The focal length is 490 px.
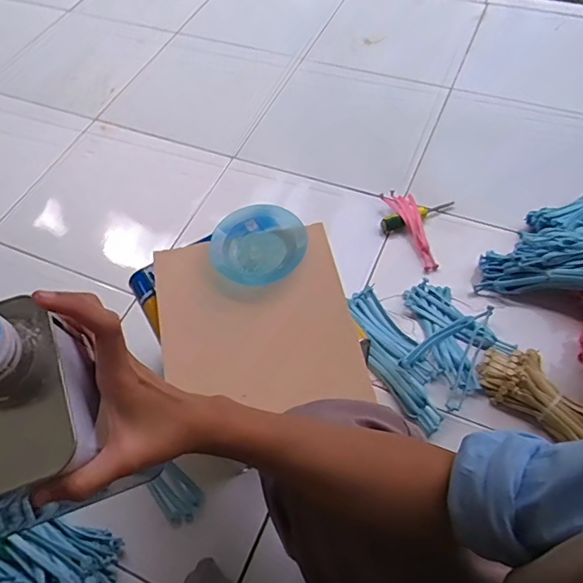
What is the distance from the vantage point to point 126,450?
0.291 metres

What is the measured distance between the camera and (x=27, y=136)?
126.6cm

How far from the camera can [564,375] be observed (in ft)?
2.687

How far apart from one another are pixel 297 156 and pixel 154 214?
1.585 ft

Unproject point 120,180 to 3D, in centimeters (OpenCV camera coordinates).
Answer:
(-44.1, -28.6, 126.8)

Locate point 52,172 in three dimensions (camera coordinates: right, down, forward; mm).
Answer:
(-637, -318, 1309)

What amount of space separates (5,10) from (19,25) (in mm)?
52

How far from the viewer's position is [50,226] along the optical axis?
4.663 feet

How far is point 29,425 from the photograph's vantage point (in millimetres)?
291

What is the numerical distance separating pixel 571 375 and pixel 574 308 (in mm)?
112

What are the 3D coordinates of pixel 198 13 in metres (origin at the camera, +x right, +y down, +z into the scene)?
(-0.313, -0.943, 1.663)

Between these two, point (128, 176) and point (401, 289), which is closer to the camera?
point (401, 289)

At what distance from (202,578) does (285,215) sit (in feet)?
1.650

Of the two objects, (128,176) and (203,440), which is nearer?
(203,440)

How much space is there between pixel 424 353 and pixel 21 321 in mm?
634

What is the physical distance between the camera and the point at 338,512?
1.190ft

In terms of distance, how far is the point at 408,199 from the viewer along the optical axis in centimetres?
98.1

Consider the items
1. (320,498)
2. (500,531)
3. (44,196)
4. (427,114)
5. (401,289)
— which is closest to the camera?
(500,531)

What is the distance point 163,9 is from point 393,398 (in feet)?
5.169

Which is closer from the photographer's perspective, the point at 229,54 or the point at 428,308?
the point at 428,308

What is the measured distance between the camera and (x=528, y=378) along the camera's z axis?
28.92 inches

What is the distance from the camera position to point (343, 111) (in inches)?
51.26

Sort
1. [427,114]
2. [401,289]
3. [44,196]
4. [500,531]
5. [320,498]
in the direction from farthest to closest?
1. [44,196]
2. [427,114]
3. [401,289]
4. [320,498]
5. [500,531]
